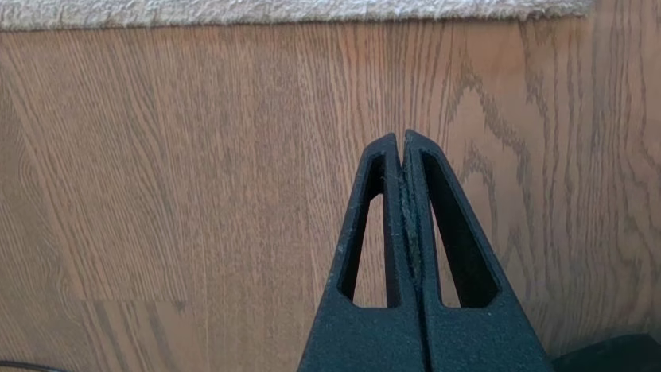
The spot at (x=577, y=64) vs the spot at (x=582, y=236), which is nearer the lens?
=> spot at (x=577, y=64)
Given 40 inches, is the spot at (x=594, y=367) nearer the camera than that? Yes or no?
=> Yes.
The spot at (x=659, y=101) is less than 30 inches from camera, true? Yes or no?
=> Yes.
